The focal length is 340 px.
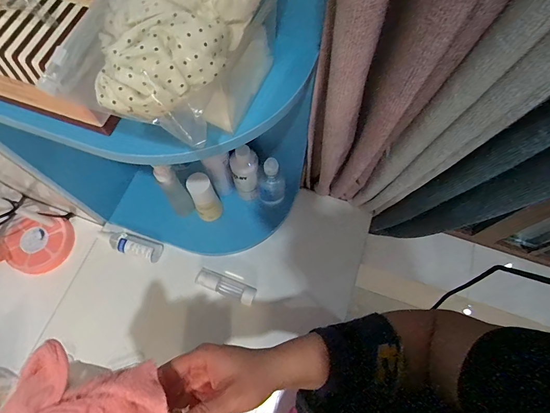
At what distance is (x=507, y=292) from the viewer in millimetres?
997

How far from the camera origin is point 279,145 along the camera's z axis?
0.610 m

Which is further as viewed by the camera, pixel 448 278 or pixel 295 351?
pixel 448 278

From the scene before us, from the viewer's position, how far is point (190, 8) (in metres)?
0.231

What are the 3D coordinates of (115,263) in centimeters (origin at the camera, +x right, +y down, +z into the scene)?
(-31.1, 11.1, 65.9)

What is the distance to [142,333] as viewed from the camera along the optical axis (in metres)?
0.647

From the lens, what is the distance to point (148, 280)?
0.662 meters

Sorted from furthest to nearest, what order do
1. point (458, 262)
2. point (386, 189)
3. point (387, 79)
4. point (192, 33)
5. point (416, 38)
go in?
point (458, 262) → point (386, 189) → point (387, 79) → point (416, 38) → point (192, 33)

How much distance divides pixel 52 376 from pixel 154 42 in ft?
0.853

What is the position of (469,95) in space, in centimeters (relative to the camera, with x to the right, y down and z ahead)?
(17.0, -9.6, 29.5)

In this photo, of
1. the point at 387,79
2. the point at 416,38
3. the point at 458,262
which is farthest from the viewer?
the point at 458,262

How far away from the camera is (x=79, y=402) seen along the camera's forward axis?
0.814ft

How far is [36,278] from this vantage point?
2.212ft

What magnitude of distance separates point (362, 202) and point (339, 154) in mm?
187

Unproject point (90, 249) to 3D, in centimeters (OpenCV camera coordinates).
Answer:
(-38.7, 9.0, 70.6)

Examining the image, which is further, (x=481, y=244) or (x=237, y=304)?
(x=481, y=244)

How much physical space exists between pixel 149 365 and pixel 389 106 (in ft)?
1.100

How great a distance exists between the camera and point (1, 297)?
2.181 feet

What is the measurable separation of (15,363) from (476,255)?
121.9 cm

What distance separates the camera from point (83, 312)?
62.8 cm

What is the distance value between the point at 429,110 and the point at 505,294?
912mm

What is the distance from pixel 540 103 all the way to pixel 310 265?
50.6cm

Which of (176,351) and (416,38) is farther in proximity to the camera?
(176,351)
